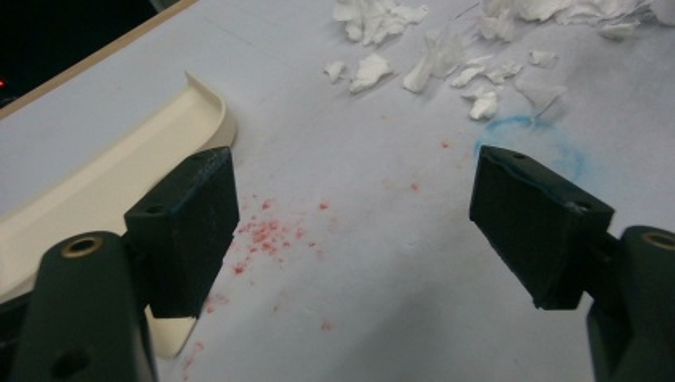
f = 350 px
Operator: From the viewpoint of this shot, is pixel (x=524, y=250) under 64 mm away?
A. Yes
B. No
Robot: B. No
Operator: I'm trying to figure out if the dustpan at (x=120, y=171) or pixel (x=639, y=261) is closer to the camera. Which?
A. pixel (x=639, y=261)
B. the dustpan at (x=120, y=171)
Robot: A. pixel (x=639, y=261)
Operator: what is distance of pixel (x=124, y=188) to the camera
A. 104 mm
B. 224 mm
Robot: B. 224 mm
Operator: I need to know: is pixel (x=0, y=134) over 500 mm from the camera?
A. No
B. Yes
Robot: A. No
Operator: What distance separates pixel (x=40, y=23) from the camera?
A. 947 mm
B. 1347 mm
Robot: B. 1347 mm
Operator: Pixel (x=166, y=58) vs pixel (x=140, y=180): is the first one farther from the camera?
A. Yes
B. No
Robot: A. Yes
